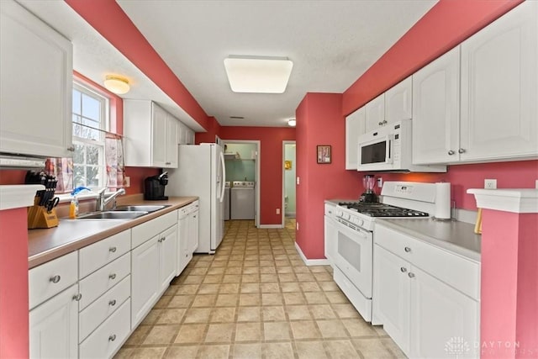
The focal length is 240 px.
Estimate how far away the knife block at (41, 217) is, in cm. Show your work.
Endpoints: (27, 218), (58, 219)
Actual size: about 19.1 cm
Size in the image = sqrt((58 - 27)^2 + (219 - 218)^2) = 31 px
Distance = focal length * actual size / size in the image = 240 * 19.1 / 31 = 147.9 cm
